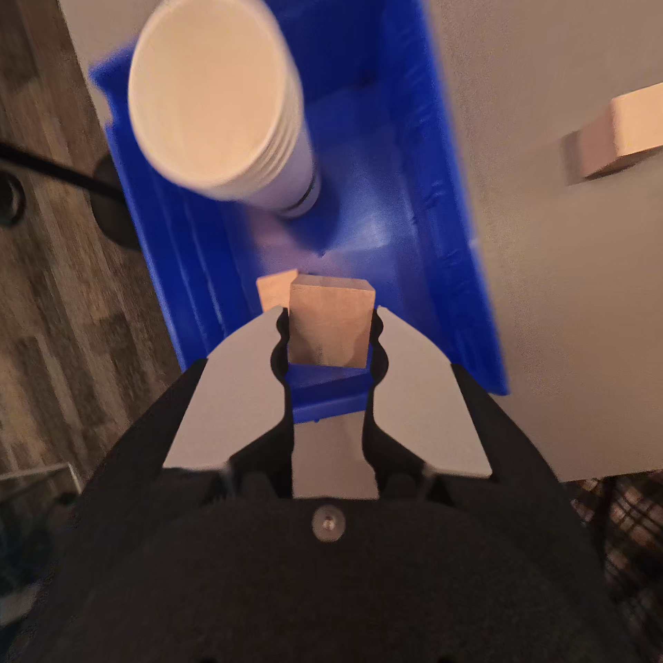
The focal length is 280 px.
Q: In this image, is the spot at (210, 181) over 30 centimetres away from the camera?
A: No
Q: camera to the spot at (26, 129) longer than camera to the spot at (423, 161)?
A: Yes
Q: For the log: distance between the spot at (423, 161) and the spot at (86, 331), in cm? Answer in a sentence.
A: It comes to 164.9 centimetres.
Q: please estimate depth for the spot at (438, 22)
Use cm. Tell me briefly.
A: Depth: 23.3 centimetres.
Q: Give the depth of the spot at (58, 27) relative to the camera. Use cm. Answer in a sentence.
A: That's 110.7 centimetres.
Q: Find the depth of the spot at (169, 631). Use cm. Tell me briefly.
A: Close to 3.8 centimetres.
Q: What's the depth to the spot at (86, 331), in cm? Answer in a sentence.
A: It's 130.6 centimetres away.
